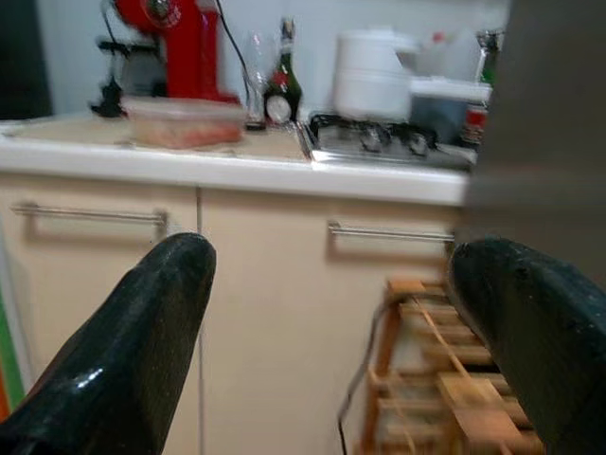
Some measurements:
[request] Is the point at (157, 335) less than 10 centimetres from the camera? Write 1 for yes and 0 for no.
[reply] 1
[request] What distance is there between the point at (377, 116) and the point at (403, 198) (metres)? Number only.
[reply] 0.361
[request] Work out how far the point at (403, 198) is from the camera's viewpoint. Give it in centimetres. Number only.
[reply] 56.4
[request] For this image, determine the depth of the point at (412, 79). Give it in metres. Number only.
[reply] 0.862
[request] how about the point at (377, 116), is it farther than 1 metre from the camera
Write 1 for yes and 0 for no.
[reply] 0
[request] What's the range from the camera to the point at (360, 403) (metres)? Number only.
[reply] 0.709
